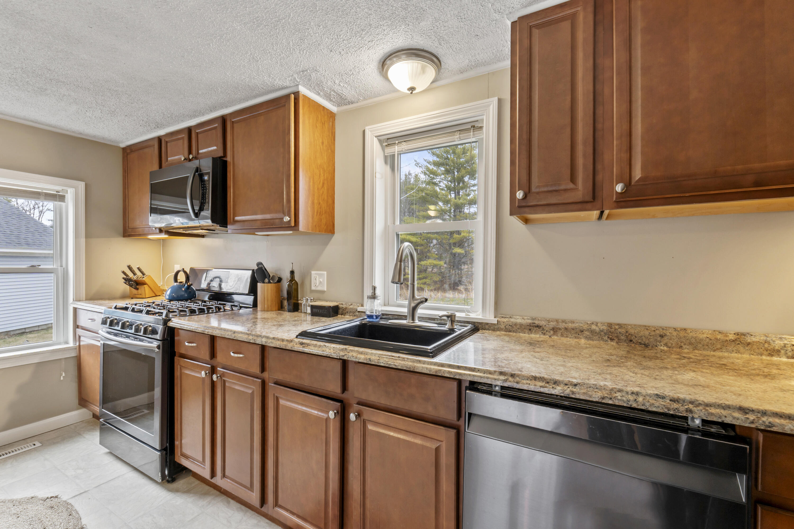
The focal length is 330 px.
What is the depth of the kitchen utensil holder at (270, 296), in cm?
224.5
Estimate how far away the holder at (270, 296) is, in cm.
224.5
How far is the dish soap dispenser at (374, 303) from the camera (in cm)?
184.0
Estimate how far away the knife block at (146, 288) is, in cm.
283.8
